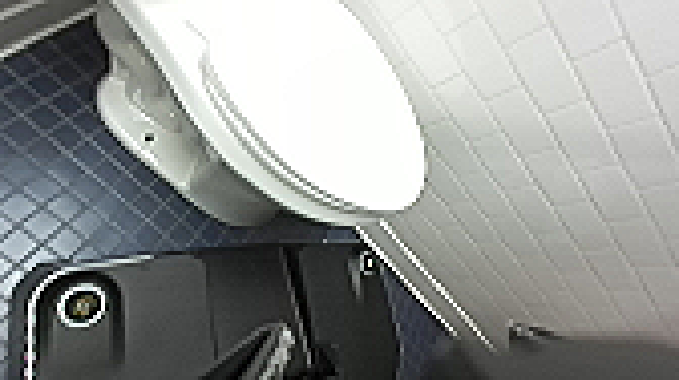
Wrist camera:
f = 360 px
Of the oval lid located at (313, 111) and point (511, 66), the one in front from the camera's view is the oval lid located at (313, 111).
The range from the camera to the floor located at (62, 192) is 727 millimetres.
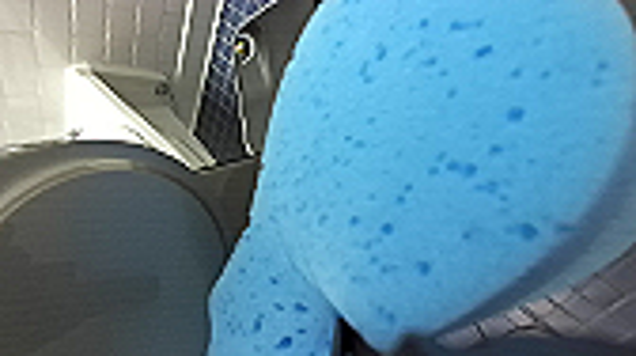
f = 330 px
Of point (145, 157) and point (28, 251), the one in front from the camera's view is point (28, 251).
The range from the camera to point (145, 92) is 1014 millimetres.
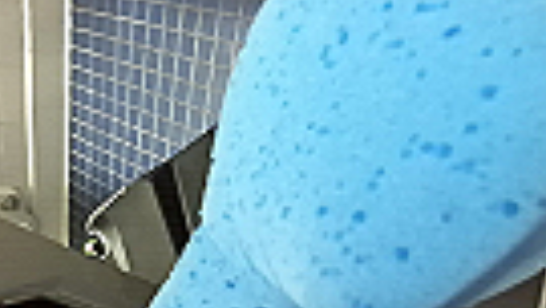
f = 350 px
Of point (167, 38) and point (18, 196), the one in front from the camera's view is point (167, 38).
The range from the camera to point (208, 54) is 768 millimetres.
